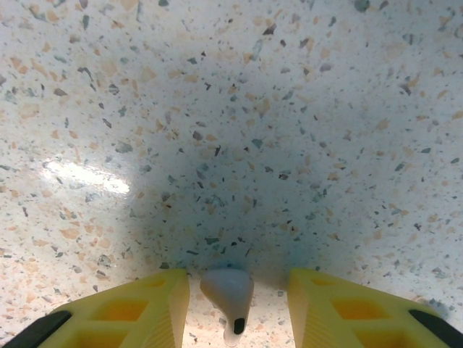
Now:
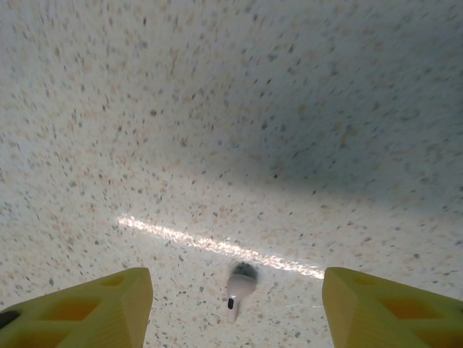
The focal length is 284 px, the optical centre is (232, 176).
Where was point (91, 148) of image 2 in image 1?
[187, 69]
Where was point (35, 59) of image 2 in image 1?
out of view
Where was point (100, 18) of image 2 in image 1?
out of view
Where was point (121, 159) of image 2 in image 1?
[260, 103]
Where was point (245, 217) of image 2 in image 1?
out of view
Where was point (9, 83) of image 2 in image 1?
out of view
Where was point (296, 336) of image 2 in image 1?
out of view
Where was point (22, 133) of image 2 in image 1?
out of view
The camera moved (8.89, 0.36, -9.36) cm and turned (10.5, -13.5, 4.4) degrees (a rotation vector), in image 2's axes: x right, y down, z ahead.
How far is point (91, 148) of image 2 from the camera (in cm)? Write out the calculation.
Match in image 1: (187, 69)
Lens distortion: small
Without the rotation = (187, 69) rotated by (-10.5, 13.5, -4.4) degrees = (249, 127)
Parallax in x = 249 - 91 = 158 px
Pixels from centre = 249 - 232 = 17 px
Depth = (focal length * move right - pixels from centre * move ahead) / parallax = (284 * 8.89 - 17 * (-9.36)) / 158 = (2524.76 - (-159.12)) / 158 = 2683.88 / 158 = 17.0 cm
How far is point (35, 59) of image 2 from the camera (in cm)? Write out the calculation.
Match in image 1: out of view, so can't triangulate
Depth: about 16.6 cm
